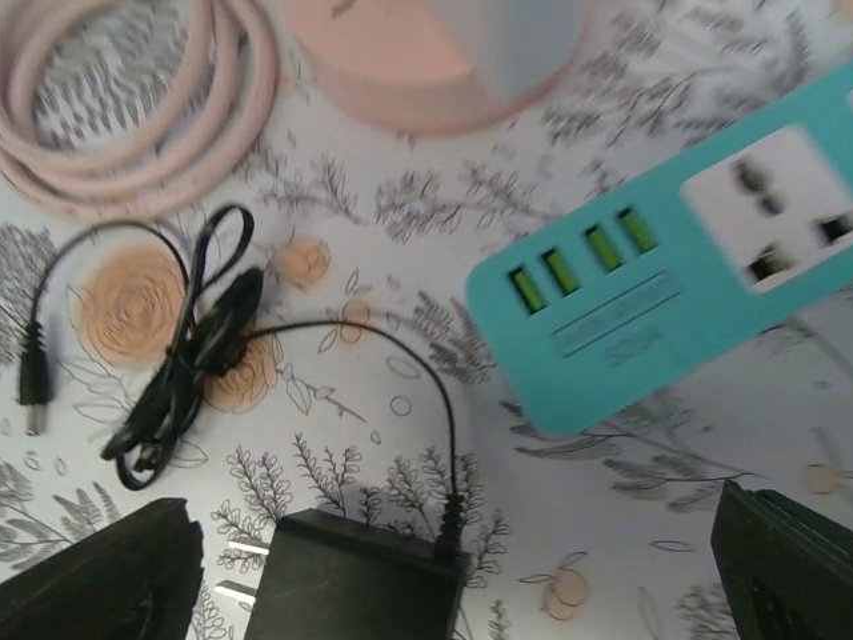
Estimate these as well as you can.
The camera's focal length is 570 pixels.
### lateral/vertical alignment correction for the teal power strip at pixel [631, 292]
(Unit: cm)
About 3.8 cm right and 1.9 cm up.

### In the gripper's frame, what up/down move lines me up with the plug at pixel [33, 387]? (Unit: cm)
Go 2.3 cm down.

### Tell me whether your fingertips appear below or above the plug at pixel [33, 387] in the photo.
In the photo, the fingertips are below the plug at pixel [33, 387].

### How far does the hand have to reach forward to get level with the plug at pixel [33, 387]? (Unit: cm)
That'd be 7.9 cm.

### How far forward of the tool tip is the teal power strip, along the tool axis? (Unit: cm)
The teal power strip is 5.8 cm ahead.

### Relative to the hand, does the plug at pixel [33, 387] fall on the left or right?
I'm going with left.

